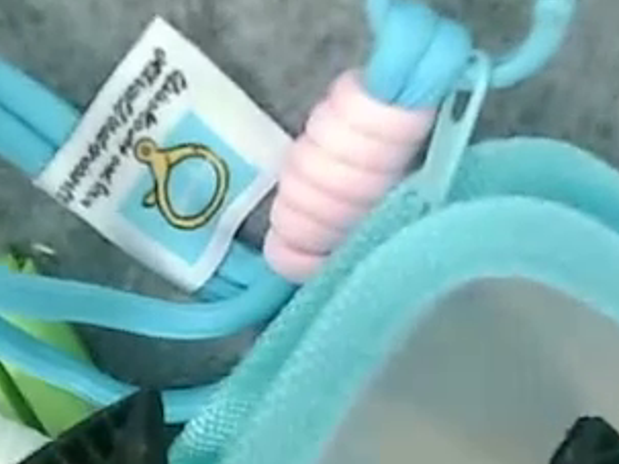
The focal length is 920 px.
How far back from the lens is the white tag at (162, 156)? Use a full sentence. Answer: The distance from the camera to the white tag at (162, 156) comes out to 128 mm.
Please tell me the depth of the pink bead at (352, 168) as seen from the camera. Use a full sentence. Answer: Looking through the camera, the pink bead at (352, 168) is about 122 mm away.
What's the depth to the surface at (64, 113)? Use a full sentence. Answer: As far as I can tell, the surface at (64, 113) is 125 mm from the camera.
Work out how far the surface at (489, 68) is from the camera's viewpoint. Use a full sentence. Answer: The distance from the camera to the surface at (489, 68) comes out to 122 mm.
